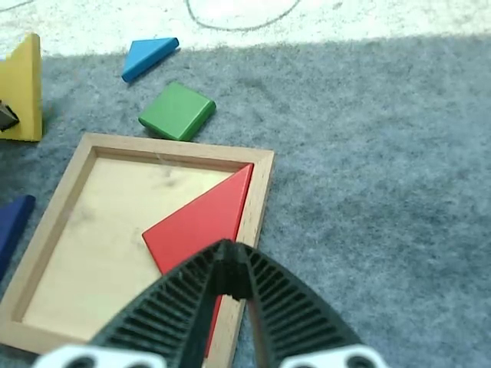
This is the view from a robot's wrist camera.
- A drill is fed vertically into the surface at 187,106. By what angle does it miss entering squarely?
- 0 degrees
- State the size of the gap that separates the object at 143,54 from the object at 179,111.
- 3.1 centimetres
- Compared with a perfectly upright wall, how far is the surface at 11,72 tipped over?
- 61 degrees
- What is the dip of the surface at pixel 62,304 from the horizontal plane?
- 1 degree
